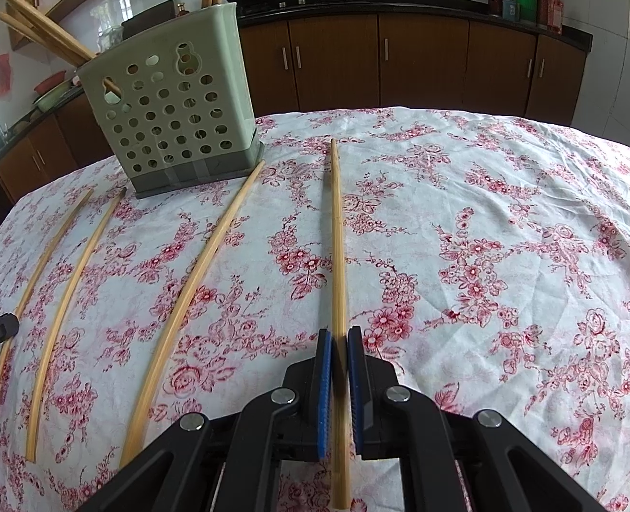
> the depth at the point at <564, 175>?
19.9 cm
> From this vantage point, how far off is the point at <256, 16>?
95.1 cm
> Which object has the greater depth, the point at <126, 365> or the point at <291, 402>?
the point at <126, 365>
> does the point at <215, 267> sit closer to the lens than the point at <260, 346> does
no
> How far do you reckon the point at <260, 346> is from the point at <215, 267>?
6.1 cm
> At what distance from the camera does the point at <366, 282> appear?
15.0 cm
